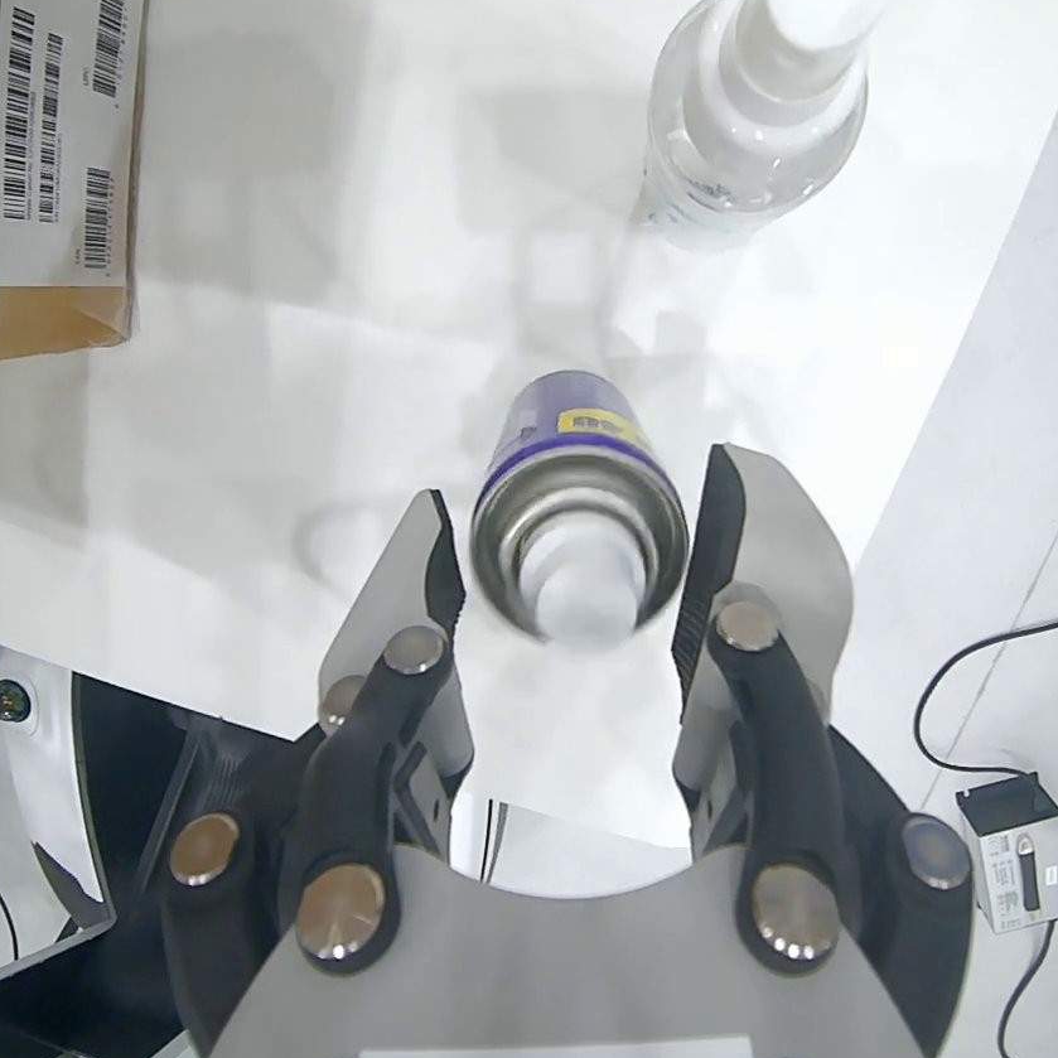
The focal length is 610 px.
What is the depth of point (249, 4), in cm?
19.0
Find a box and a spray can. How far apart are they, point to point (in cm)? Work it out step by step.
Box: at (1015, 826), depth ≈ 78.9 cm
Spray can: at (579, 530), depth ≈ 9.6 cm
Gap in the image plane ≈ 73.9 cm
Depth gap = 78.9 - 9.6 = 69.3 cm
Total distance = sqrt(gap in the image plane^2 + depth gap^2) = sqrt(73.9^2 + 69.3^2) = 101.3 cm
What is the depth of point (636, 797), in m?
0.275
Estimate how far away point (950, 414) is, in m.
0.720
